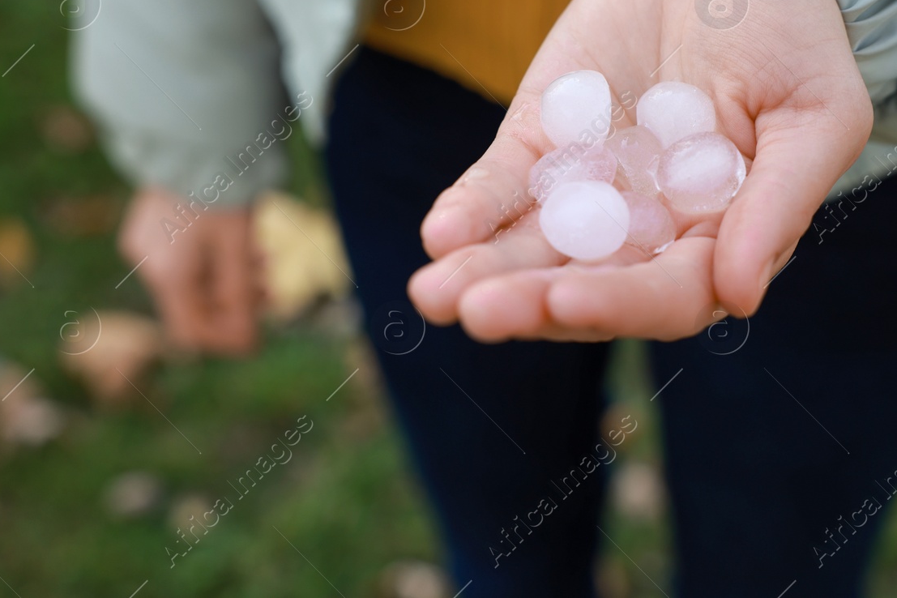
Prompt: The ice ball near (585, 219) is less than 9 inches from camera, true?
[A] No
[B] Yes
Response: [A] No

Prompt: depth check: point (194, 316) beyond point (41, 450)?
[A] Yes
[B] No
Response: [B] No

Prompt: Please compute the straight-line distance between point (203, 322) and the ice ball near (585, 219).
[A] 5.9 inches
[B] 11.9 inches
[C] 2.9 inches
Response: [B] 11.9 inches

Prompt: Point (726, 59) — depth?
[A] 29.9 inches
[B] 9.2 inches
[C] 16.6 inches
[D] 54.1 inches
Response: [C] 16.6 inches

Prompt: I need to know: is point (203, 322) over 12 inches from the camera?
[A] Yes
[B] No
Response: [A] Yes

